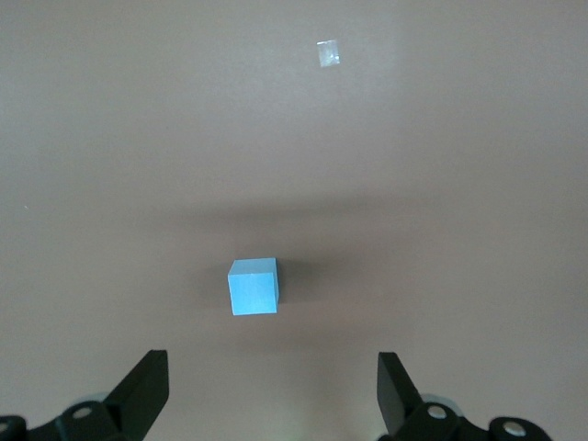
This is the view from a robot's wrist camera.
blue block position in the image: 253,286
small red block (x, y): small red block not found
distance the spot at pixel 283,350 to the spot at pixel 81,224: 362 millimeters
